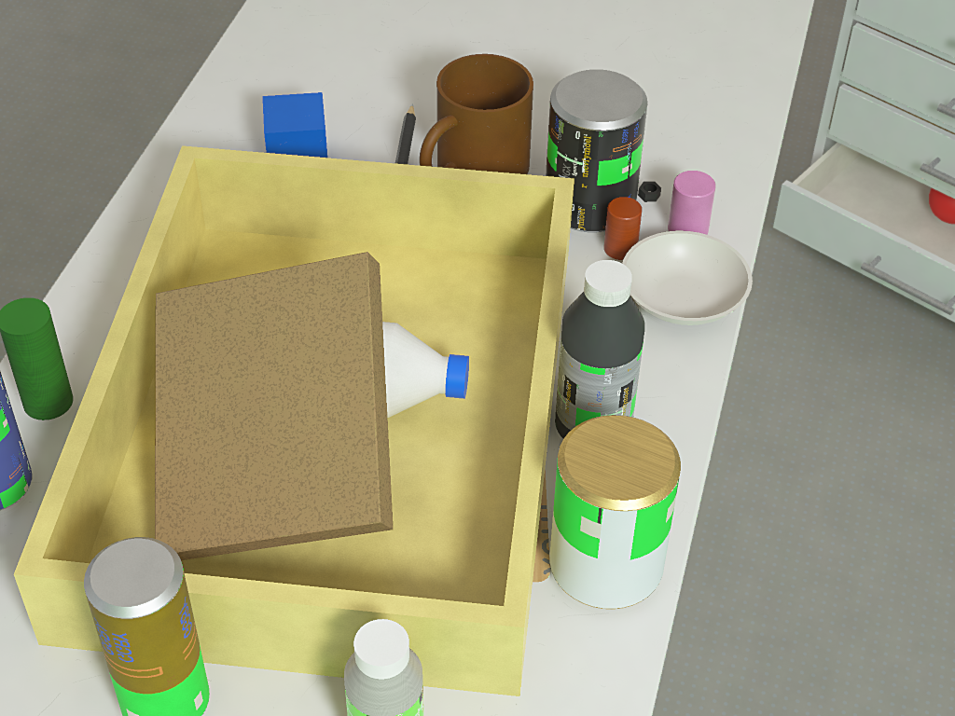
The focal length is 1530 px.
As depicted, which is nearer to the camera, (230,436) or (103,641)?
(103,641)

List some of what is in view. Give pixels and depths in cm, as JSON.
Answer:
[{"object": "mug", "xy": [477, 128], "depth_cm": 119.9}, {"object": "box", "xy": [271, 409], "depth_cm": 97.7}]

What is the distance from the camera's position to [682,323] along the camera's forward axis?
112.3 cm

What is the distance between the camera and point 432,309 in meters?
1.153

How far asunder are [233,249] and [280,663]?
0.384 m

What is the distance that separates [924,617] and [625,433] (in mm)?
1233

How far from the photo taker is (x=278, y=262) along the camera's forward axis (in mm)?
1186

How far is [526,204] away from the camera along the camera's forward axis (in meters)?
1.155

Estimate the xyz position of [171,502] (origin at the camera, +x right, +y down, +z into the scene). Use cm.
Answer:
(-19.6, 9.2, 97.9)

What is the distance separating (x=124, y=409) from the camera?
3.410 feet

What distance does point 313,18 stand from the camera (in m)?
1.417

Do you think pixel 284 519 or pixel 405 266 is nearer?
pixel 284 519

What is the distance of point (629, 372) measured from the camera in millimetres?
1014

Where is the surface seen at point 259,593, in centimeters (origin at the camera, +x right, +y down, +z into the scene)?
(-12.6, 13.7, 88.9)

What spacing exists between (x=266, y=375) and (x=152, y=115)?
1.851 metres

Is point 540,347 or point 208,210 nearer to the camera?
point 540,347

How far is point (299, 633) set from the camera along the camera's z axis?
35.69 inches

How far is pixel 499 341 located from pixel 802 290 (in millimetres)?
1406
